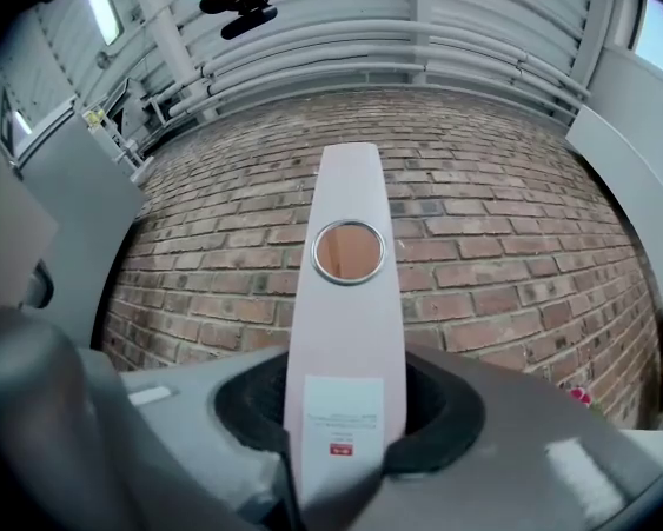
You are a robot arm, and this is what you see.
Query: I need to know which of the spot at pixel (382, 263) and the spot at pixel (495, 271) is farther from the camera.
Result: The spot at pixel (495, 271).
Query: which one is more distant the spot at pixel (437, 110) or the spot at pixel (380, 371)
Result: The spot at pixel (437, 110).
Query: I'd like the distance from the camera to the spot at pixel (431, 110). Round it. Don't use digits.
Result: Sixty-two centimetres.
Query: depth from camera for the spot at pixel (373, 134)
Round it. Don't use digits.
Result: Fifty-five centimetres.
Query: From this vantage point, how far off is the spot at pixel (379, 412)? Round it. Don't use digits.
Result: Five centimetres.
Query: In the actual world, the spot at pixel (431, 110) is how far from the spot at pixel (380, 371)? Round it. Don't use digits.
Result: One hundred eleven centimetres.
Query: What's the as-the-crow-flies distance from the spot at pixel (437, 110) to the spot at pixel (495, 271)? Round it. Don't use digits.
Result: Ninety centimetres.
